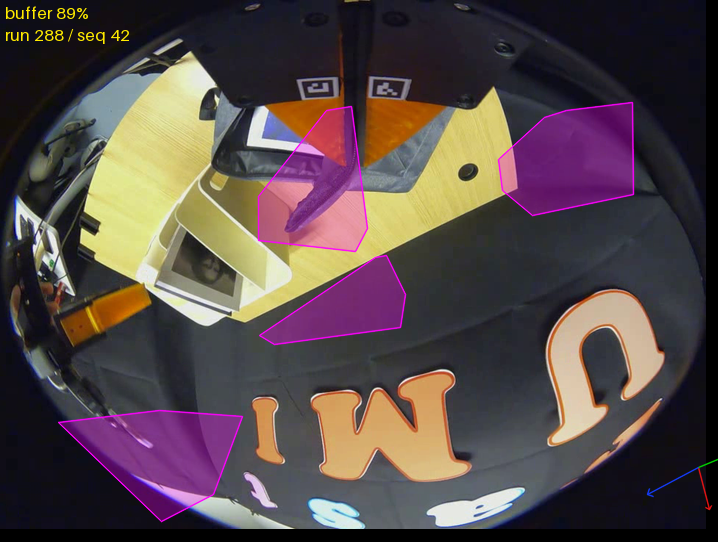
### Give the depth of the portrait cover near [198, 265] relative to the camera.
Approx. 367mm.

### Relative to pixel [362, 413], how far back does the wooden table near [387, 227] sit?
Approx. 191mm.

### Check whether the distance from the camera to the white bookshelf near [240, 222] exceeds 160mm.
Yes.

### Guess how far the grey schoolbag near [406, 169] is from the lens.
Approx. 442mm.

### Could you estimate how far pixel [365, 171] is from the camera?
Approx. 437mm.

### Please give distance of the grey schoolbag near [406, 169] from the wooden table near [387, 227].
Approx. 218mm.

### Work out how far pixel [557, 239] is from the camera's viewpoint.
Approx. 386mm.

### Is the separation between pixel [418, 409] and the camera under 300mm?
No.

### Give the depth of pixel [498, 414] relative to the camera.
Approx. 272mm.

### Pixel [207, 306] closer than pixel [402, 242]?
Yes.

